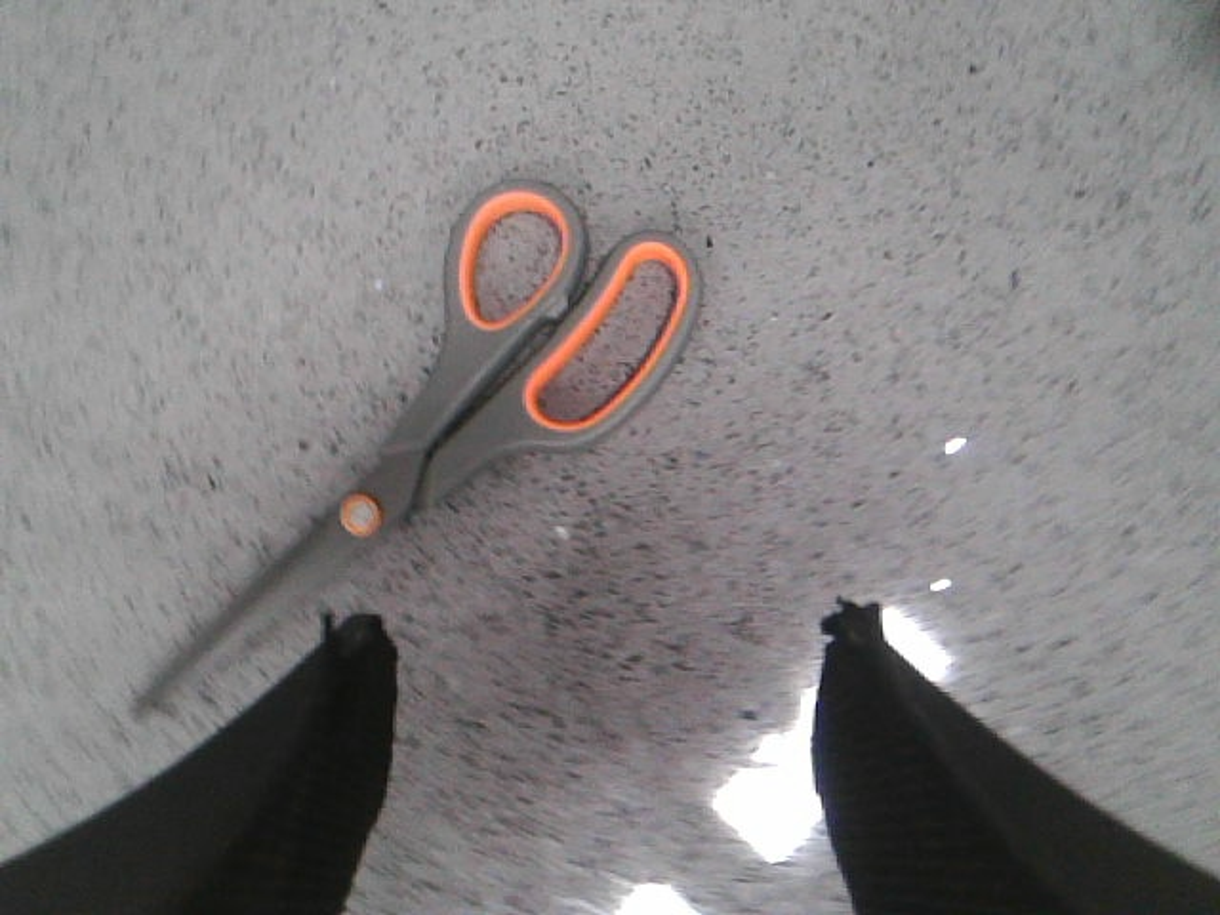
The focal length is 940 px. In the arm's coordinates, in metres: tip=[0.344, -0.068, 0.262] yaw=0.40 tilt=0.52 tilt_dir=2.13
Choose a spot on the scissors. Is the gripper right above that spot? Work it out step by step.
Scissors: at (481, 410)
Going straight down, the gripper lands at: (638, 619)
Gap right in the picture: about -0.046 m
Gap up in the picture: about 0.056 m
Picture right, in the arm's axes = (cos(yaw), sin(yaw)) = (cos(0.40), sin(0.40)) = (0.921, 0.389)
Picture up, in the arm's axes = (-sin(yaw), cos(yaw)) = (-0.389, 0.921)
Move = gap right * picture right + gap up * picture up = -0.046 * (0.921, 0.389) + 0.056 * (-0.389, 0.921) = (-0.064, 0.034) m
New position = tip + move = (0.344, -0.068) + (-0.064, 0.034) = (0.280, -0.034) m
Length of the move = sqrt((-0.064)^2 + 0.034^2) = 0.072 m
Lined up (within 0.02 m)? 0.072 >= 0.02, so no
